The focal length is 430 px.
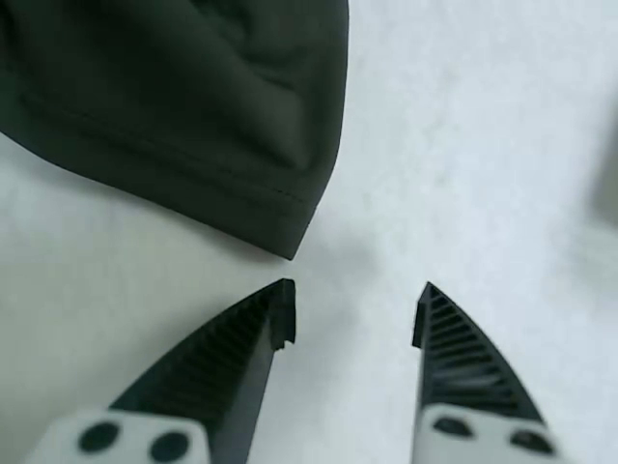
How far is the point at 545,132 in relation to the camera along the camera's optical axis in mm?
160

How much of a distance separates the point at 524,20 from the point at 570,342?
0.12m

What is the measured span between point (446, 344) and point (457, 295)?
0.188 ft

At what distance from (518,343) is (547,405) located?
0.02 meters

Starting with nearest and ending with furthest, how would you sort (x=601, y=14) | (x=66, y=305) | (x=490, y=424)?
(x=490, y=424) → (x=66, y=305) → (x=601, y=14)

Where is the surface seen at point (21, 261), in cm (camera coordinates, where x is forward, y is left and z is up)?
(14.1, 9.6, -0.9)

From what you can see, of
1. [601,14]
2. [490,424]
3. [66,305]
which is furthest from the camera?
[601,14]

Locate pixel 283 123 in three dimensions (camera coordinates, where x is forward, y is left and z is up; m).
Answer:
(0.151, 0.012, 0.038)

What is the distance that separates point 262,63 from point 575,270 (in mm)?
133

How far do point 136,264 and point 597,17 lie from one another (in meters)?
0.19

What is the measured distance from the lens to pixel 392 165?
6.09 inches

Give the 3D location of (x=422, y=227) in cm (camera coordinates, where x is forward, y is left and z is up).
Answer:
(15.3, -3.6, 0.2)

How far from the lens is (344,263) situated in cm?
14.9

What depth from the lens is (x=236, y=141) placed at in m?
0.15

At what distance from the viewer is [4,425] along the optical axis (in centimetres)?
13.5

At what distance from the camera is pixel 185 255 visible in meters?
0.15

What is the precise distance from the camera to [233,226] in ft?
0.48

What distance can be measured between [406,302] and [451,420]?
2.98 inches

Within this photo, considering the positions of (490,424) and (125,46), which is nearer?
(490,424)

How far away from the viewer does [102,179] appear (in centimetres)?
14.6

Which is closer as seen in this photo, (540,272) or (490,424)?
(490,424)

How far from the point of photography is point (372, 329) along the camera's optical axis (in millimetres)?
148
